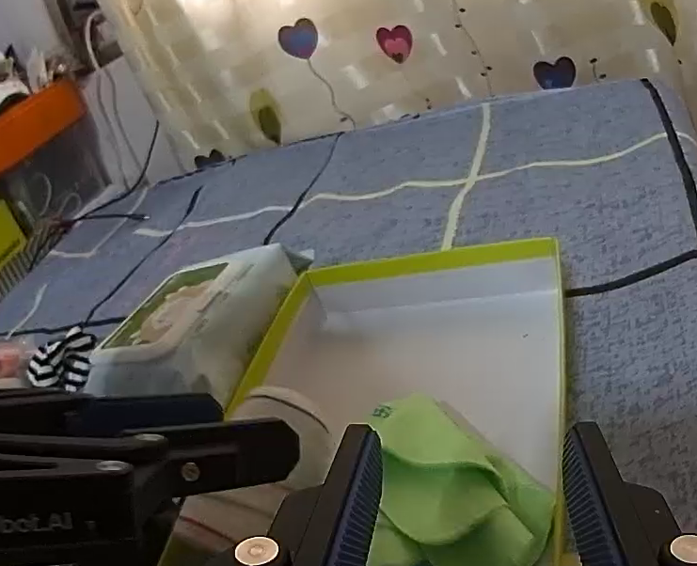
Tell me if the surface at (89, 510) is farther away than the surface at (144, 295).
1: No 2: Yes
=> 1: No
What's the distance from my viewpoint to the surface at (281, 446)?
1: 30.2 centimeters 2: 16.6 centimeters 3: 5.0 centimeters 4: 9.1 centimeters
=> 2: 16.6 centimeters
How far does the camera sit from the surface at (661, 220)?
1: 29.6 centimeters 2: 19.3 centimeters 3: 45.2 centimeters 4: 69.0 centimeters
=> 1: 29.6 centimeters
